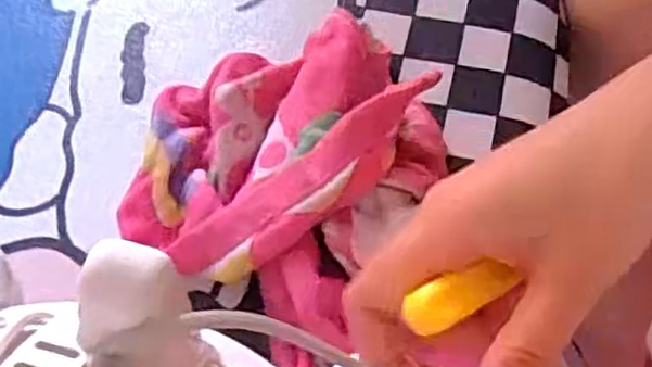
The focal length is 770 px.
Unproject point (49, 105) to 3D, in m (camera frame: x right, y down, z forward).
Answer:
(-0.135, -0.039, 0.399)

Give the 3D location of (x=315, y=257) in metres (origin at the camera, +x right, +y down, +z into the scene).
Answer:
(-0.004, 0.030, 0.319)

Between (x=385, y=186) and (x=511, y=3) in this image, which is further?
(x=511, y=3)

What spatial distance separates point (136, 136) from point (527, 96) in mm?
198

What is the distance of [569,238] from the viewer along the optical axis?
24.2 cm

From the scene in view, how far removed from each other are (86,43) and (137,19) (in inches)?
1.15

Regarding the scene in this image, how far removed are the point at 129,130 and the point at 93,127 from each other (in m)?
0.018

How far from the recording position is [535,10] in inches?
16.68

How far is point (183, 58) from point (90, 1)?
0.223 ft

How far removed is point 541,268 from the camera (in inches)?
9.45

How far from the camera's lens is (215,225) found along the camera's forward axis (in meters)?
0.330

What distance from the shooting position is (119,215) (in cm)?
35.7

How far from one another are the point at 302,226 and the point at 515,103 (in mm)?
141

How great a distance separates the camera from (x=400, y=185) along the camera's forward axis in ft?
1.059

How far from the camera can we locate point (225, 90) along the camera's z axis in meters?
0.362

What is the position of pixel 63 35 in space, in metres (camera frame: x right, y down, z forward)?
(-0.136, -0.078, 0.419)

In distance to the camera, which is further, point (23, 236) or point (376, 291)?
point (23, 236)

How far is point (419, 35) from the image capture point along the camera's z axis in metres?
0.418

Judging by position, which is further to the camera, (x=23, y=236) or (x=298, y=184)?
(x=23, y=236)

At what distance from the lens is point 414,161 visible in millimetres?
348

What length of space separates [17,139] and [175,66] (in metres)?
0.081

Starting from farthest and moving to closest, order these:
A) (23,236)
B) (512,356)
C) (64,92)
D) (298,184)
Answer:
(64,92), (23,236), (298,184), (512,356)

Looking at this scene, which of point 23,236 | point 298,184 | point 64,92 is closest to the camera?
point 298,184
